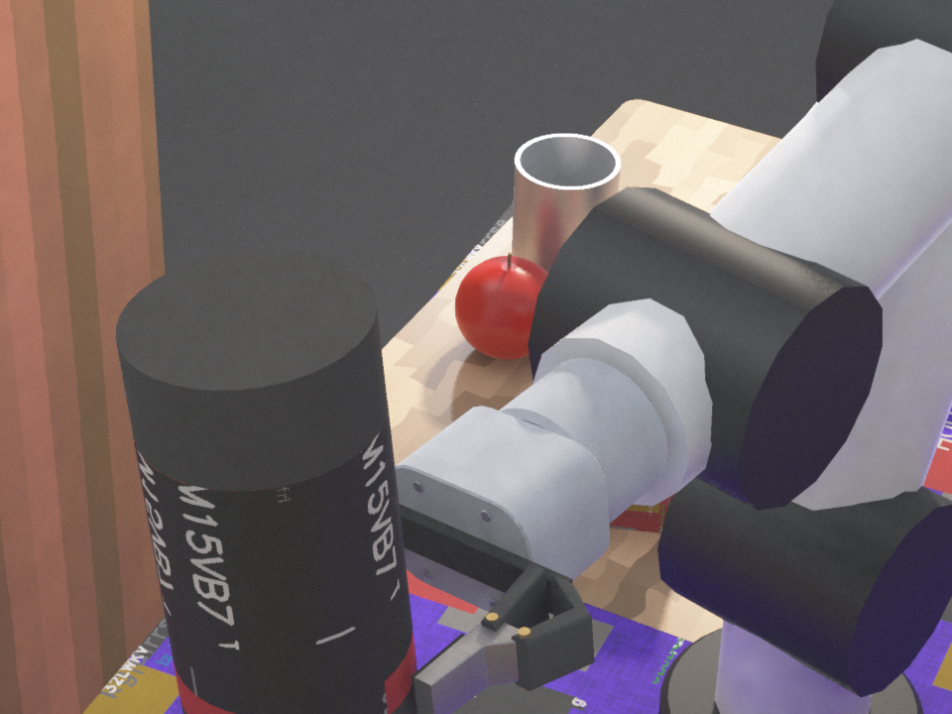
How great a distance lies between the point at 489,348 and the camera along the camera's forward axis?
1.586 meters

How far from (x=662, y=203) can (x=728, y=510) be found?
0.645ft

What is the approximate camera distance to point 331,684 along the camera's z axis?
0.879 meters

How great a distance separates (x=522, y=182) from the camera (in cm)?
161.3

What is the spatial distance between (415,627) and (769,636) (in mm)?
252

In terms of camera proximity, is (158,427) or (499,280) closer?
(158,427)

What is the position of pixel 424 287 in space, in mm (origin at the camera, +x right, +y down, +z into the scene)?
(-61, -83, 3001)

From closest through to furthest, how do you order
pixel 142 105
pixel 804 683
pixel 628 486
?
pixel 628 486 < pixel 804 683 < pixel 142 105

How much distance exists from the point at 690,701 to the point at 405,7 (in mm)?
2361

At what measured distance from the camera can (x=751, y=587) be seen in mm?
1215

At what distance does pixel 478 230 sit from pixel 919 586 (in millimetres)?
1910

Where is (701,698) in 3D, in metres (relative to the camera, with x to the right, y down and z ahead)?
(0.118, 0.178, 1.313)

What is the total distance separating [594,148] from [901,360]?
0.506m

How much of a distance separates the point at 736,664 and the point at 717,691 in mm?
40

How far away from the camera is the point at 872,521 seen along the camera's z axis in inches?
46.91

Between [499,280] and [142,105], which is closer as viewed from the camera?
[499,280]

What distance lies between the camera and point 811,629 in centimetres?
119.8

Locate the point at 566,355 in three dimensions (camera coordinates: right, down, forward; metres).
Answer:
(0.038, -0.001, 1.047)

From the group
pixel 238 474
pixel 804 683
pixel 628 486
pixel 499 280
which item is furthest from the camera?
pixel 499 280

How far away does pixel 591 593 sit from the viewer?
1.430m

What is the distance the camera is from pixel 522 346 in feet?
5.194

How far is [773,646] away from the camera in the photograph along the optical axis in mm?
1241

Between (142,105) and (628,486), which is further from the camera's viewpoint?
(142,105)
